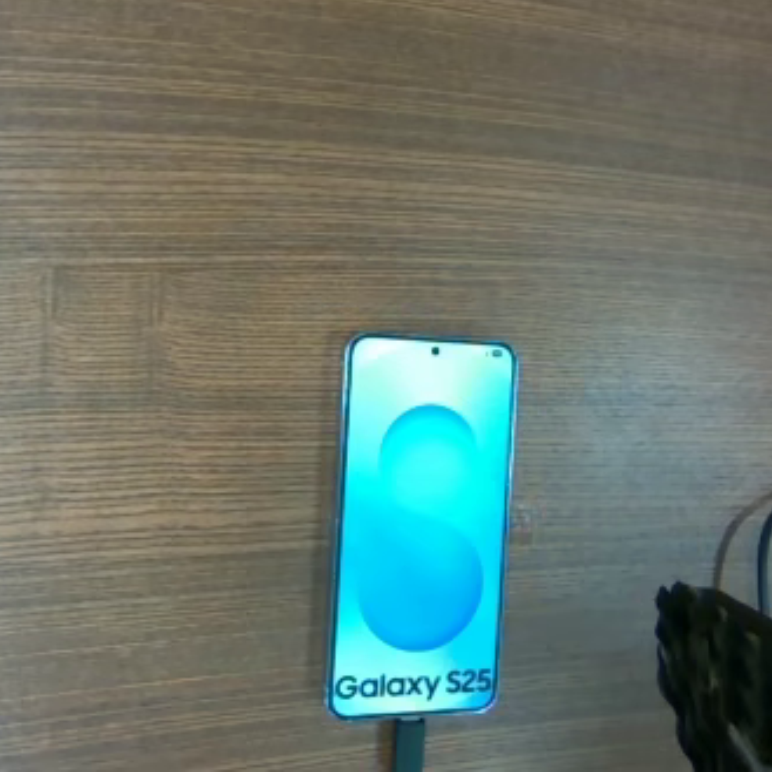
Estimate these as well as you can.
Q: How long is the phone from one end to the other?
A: 5.7 in, roughly.
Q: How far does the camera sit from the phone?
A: 11.5 in, roughly.
